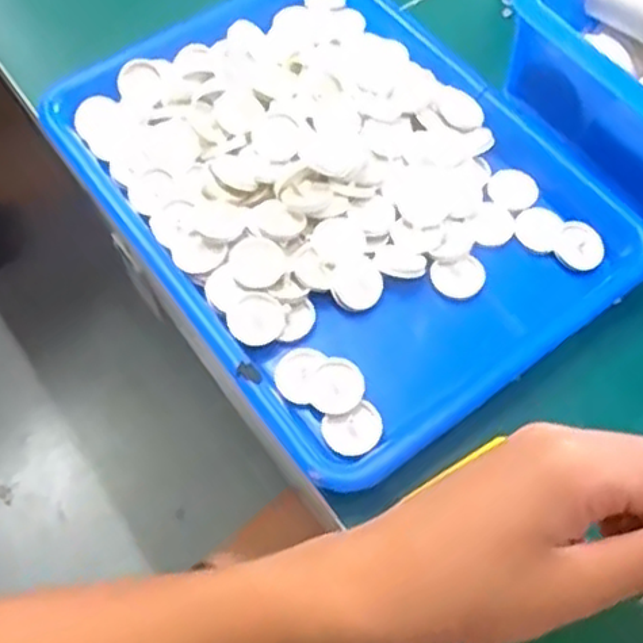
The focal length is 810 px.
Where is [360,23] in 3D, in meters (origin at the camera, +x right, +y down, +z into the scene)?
(0.028, -0.216, 0.578)

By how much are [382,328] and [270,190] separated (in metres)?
0.11

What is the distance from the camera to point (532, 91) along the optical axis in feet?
1.69

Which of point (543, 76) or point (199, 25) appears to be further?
point (199, 25)

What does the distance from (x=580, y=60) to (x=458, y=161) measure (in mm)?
96

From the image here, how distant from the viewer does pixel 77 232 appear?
1361 mm

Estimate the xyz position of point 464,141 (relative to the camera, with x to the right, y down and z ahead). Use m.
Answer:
(0.093, -0.117, 0.520)

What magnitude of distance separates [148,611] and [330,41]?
40.1 cm

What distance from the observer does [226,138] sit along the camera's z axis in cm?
50.3

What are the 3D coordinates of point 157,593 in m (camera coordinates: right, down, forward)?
(-0.065, 0.108, 0.333)

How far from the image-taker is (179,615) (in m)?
0.32

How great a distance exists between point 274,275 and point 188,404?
762 mm

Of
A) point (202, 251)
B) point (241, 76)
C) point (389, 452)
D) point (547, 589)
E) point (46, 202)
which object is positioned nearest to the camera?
point (547, 589)

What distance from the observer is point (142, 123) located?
529 mm

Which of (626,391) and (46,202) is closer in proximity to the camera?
(626,391)

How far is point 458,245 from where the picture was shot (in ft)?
1.62

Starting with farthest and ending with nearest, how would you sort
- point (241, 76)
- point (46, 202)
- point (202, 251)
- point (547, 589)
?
point (46, 202)
point (241, 76)
point (202, 251)
point (547, 589)

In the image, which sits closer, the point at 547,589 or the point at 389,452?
the point at 547,589

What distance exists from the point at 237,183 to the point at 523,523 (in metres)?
0.29

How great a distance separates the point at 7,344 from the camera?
142.8 cm

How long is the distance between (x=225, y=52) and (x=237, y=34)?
0.79 inches

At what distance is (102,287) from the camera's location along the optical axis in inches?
55.14

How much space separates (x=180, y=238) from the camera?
0.48 meters
